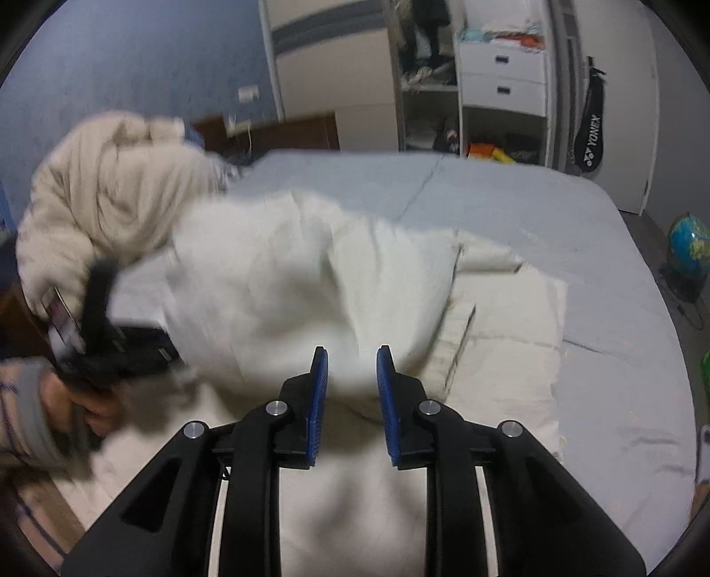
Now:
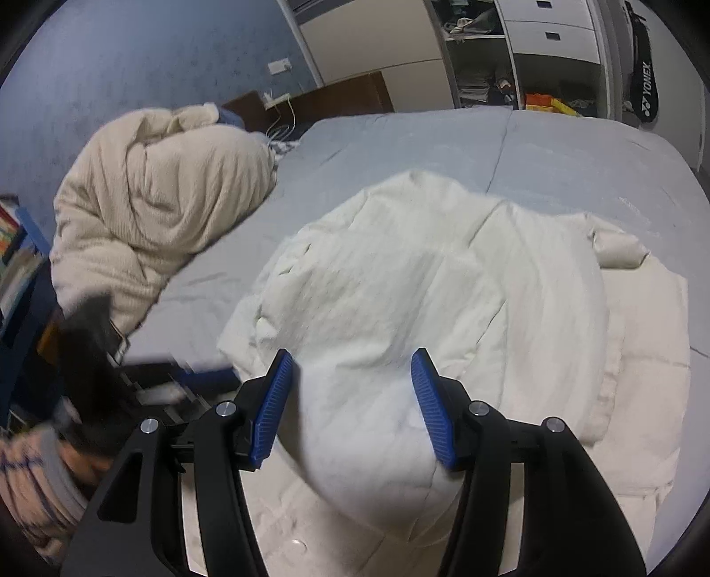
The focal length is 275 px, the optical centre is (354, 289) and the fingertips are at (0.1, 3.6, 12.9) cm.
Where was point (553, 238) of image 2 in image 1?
[406, 243]
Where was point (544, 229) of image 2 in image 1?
[400, 236]
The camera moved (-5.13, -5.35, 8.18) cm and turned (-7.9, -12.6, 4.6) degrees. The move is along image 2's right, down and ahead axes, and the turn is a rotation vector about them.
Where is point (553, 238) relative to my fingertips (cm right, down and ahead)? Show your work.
Same point in image 1: (406, 243)
Lens distortion: too large to triangulate
Depth ≈ 17.2 cm
Right of the camera ≈ 15.7 cm
Down from the camera ≈ -4.1 cm
From the fingertips = (right, down, depth) − fingertips = (15.7, -4.1, 17.2) − (0.1, 3.6, 12.9) = (15.6, -7.7, 4.3) cm
Would the fingertips close on that exact spot? no
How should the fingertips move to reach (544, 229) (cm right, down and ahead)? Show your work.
Same point in image 1: (400, 236)
Lens distortion: too large to triangulate
Depth ≈ 17.8 cm
Right of the camera ≈ 15.3 cm
Down from the camera ≈ -4.8 cm
From the fingertips = (right, down, depth) − fingertips = (15.3, -4.8, 17.8) − (0.1, 3.6, 12.9) = (15.2, -8.4, 4.9) cm
Would the fingertips close on that exact spot? no
